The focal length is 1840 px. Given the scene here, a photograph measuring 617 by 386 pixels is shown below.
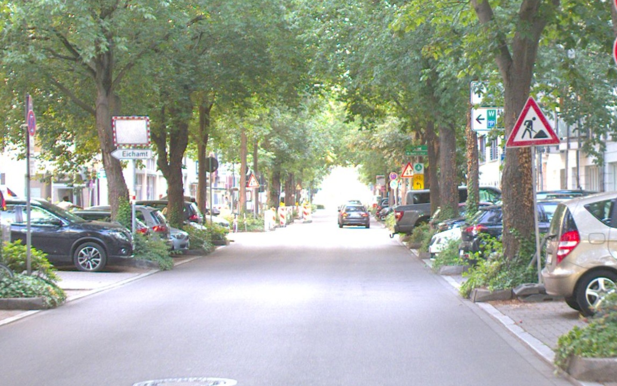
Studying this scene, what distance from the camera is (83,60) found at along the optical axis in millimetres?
45839

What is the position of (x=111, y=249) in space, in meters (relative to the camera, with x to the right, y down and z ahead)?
(-4.55, 1.30, 42.66)

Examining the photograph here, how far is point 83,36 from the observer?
44198 millimetres

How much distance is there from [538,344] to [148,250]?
87.4ft

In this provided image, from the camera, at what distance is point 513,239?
30.1 metres

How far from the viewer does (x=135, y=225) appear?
140 ft

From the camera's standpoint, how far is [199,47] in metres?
54.1

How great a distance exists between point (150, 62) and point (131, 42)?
73cm

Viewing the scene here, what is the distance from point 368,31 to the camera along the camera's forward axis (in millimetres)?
41523

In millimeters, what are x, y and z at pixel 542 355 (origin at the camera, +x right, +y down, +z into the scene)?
(2196, 1520, 17196)

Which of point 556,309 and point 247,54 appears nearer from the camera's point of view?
point 556,309

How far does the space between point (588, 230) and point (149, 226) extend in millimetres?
23199

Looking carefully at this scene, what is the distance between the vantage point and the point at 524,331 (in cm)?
2047

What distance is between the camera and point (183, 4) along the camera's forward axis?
43771 mm

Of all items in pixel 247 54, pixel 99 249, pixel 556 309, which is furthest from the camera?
pixel 247 54

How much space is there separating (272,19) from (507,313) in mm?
31836

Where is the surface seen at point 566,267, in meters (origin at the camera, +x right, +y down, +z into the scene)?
(3.33, 0.95, 23.59)

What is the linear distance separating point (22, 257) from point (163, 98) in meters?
21.8

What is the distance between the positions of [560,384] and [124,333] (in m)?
7.08

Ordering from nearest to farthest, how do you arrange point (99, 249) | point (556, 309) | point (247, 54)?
point (556, 309) → point (99, 249) → point (247, 54)

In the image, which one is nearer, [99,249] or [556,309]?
[556,309]

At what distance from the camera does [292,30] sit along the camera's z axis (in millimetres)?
51002
